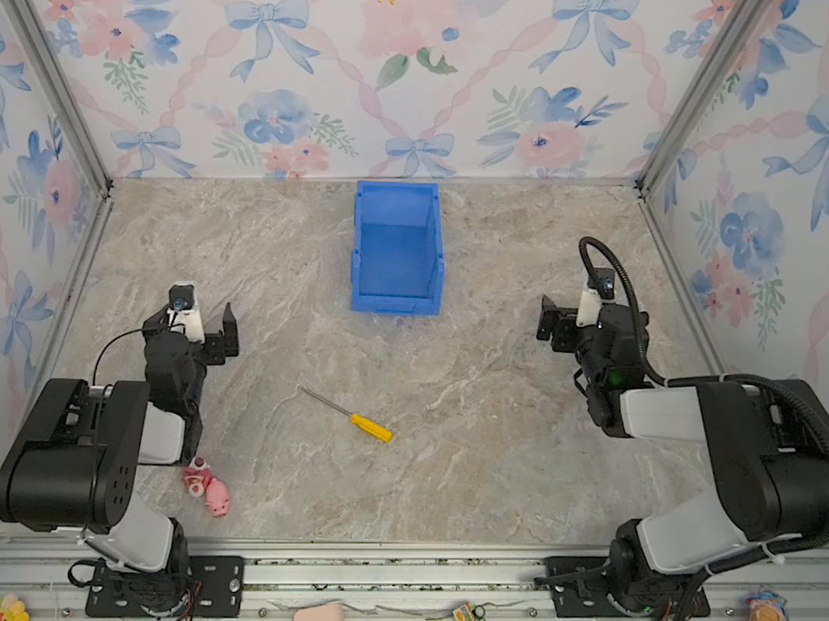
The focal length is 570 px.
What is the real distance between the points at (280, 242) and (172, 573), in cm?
60.5
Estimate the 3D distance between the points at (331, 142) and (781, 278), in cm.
81.2
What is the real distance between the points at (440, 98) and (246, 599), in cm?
88.4
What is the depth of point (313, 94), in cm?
109.4
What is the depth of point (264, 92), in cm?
108.9
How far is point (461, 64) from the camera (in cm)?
105.0
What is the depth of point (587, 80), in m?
1.068
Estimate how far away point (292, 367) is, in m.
0.960
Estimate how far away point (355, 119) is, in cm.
114.3
